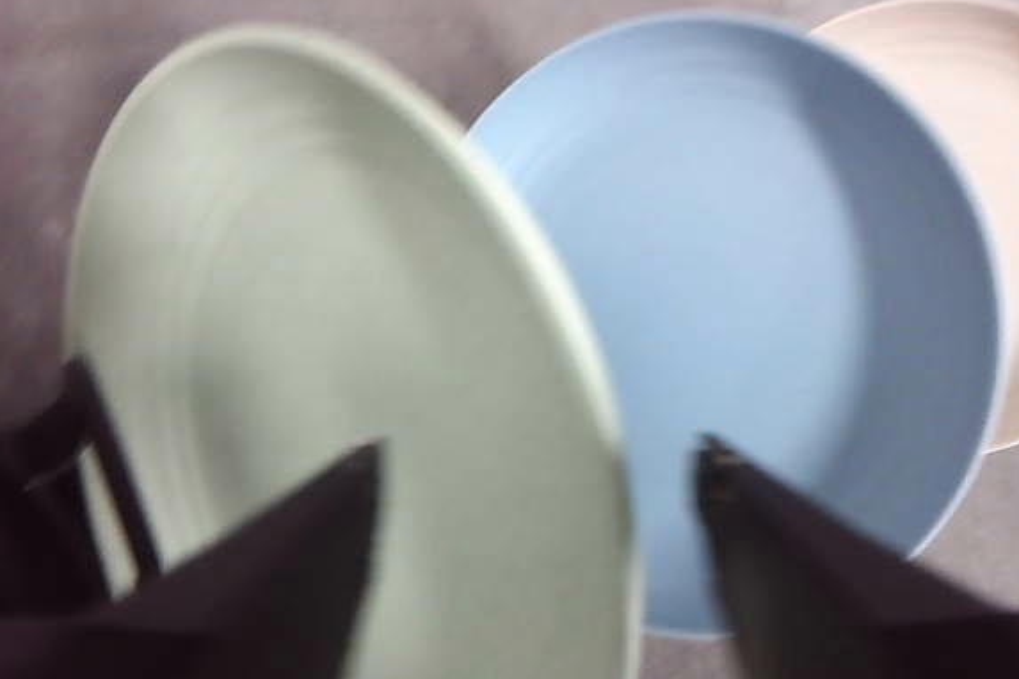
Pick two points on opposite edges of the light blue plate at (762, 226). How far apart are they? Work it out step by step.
Real span ≈ 12.6 cm
Opposite edges: (605, 351), (976, 218)
Span in the image = √((976 - 605)² + (351 - 218)²) = 394 px
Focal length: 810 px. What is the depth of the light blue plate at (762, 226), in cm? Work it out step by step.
Distance = focal length × real span / span in the image = 810 × 12.6 / 394 = 25.9 cm
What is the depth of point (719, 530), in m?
0.118
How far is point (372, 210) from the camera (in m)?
0.173
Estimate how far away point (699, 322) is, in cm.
27.6
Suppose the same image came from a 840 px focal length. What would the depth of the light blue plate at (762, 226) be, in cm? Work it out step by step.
Distance = focal length × real span / span in the image = 840 × 12.6 / 394 = 26.9 cm
